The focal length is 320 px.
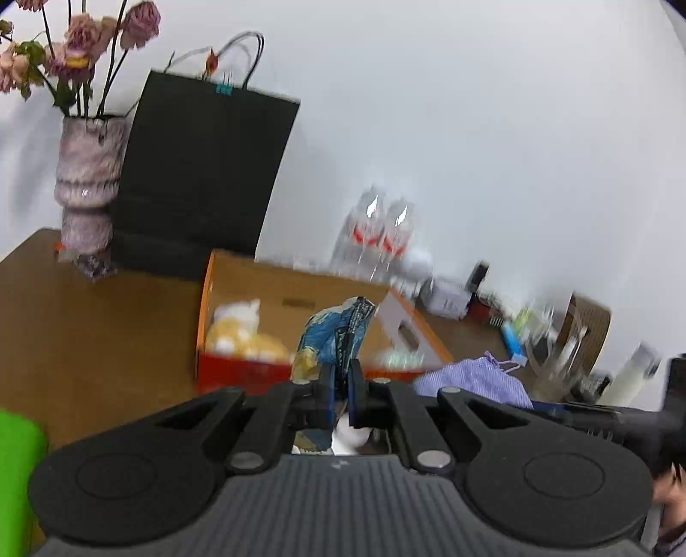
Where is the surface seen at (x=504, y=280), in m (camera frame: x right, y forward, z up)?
(0.486, 0.882, 0.026)

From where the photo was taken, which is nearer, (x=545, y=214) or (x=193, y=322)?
(x=193, y=322)

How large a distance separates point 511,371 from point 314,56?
760 mm

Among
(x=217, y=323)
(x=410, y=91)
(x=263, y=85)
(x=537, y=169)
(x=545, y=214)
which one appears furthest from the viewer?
(x=545, y=214)

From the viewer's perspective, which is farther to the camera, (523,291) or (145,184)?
(523,291)

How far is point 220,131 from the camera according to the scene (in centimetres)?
41.5

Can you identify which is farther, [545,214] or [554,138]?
[545,214]

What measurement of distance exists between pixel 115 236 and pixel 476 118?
2.484 ft

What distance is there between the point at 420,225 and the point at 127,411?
665 mm

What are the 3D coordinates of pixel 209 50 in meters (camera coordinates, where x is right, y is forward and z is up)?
(-0.221, 0.389, 0.396)

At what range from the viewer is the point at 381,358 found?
0.43 meters

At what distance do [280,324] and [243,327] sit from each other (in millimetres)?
138

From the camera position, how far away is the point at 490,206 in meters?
0.73

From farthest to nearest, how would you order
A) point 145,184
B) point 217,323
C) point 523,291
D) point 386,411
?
1. point 523,291
2. point 145,184
3. point 217,323
4. point 386,411

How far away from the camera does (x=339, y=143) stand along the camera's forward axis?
57.5 centimetres

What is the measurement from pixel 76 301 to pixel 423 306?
71.7 centimetres

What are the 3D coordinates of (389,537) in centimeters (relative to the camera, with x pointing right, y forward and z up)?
(0.7, 3.9, -3.9)

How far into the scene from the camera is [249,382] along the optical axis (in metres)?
0.32

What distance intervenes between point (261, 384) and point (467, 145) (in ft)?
2.10

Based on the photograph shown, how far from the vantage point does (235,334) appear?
1.143 feet

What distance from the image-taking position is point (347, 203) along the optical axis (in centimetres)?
64.5

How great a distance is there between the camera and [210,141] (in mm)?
417

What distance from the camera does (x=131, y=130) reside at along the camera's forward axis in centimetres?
36.5
